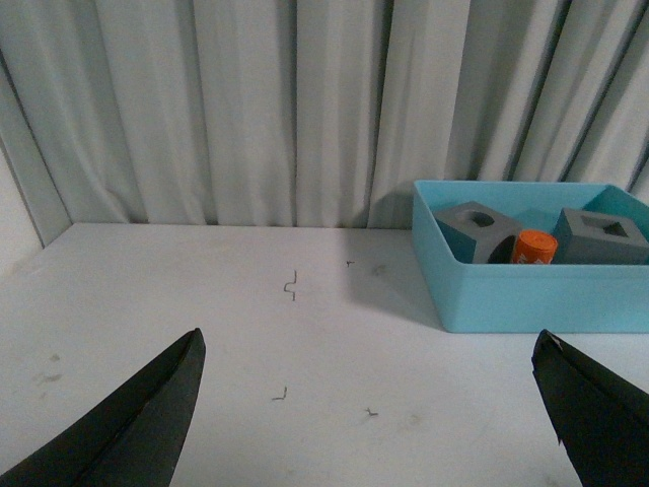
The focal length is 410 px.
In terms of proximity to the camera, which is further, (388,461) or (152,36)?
(152,36)

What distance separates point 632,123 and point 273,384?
2.003ft

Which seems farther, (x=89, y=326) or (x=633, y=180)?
(x=633, y=180)

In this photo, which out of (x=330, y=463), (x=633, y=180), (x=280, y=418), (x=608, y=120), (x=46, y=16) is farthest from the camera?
(x=633, y=180)

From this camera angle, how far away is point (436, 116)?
0.567m

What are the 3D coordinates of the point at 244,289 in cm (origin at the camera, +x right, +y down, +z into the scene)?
(-10.7, 5.4, 54.8)

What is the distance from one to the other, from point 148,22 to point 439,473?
1.940 feet

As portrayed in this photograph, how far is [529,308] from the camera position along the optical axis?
0.455 meters

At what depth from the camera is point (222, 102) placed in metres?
0.561

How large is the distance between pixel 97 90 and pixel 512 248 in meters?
0.614

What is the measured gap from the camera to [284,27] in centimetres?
51.8

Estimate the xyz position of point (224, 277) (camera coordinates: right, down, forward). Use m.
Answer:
(-0.141, 0.039, 0.571)

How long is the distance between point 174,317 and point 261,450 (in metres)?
0.219

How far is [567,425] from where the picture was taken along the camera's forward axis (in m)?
0.088

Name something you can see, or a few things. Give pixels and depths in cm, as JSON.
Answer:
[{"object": "orange cylinder", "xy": [533, 247], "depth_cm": 48.7}]

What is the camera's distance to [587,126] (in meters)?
0.603

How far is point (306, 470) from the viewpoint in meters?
0.337

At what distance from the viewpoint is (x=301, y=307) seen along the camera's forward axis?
518 mm
